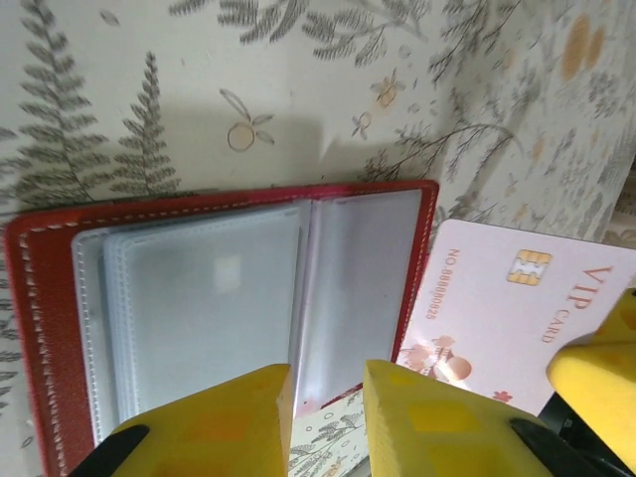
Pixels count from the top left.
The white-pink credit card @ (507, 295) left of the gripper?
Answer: nope
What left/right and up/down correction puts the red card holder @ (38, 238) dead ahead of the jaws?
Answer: left by 6.1 centimetres, up by 3.7 centimetres
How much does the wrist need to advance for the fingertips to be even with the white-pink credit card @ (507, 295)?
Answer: 2.6 centimetres
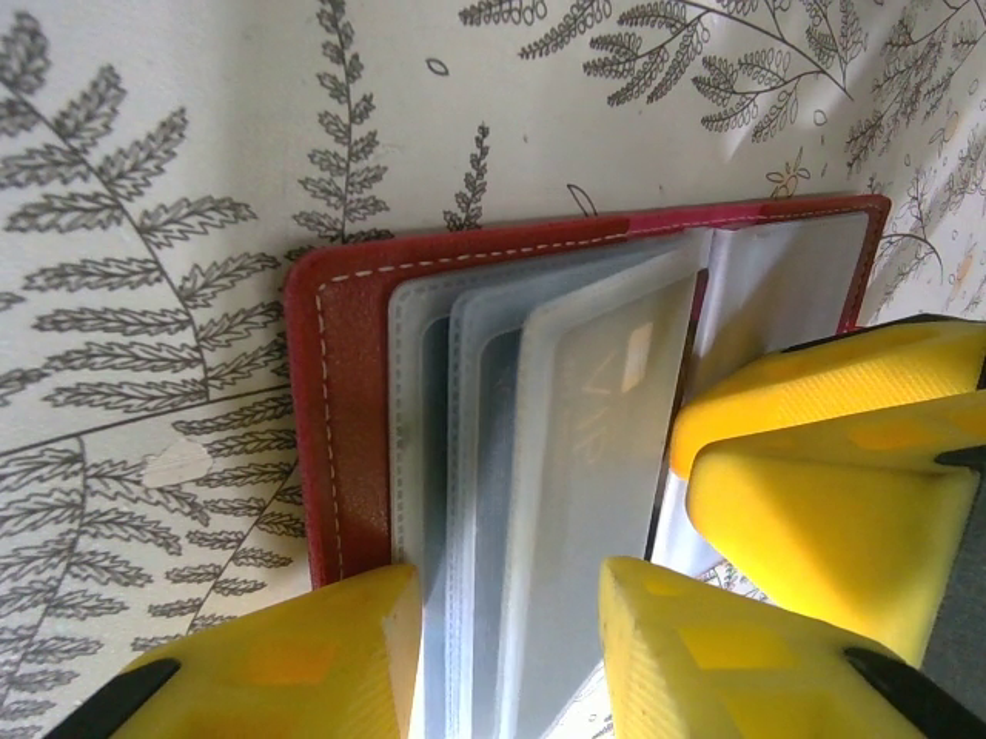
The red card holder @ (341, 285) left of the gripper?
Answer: yep
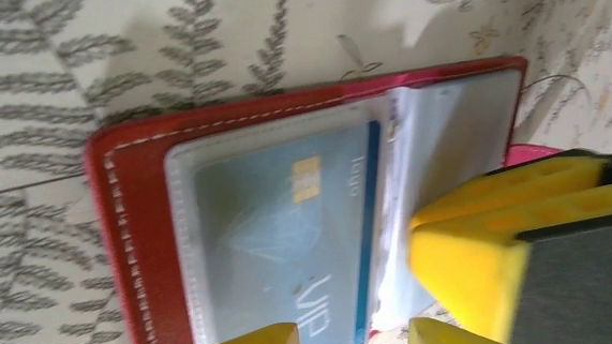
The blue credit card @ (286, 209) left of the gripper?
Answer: yep
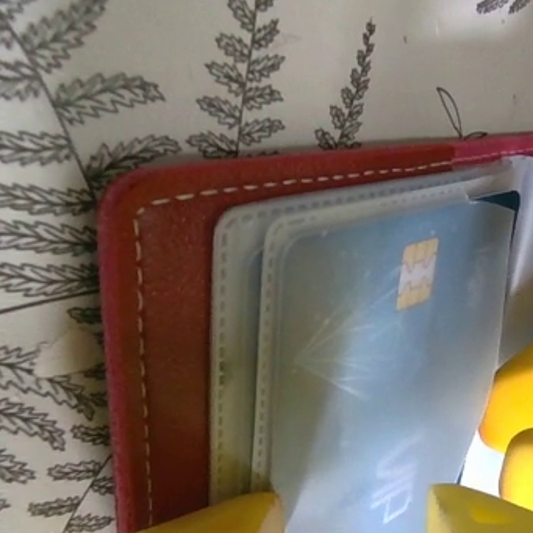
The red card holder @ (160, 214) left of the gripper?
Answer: yep
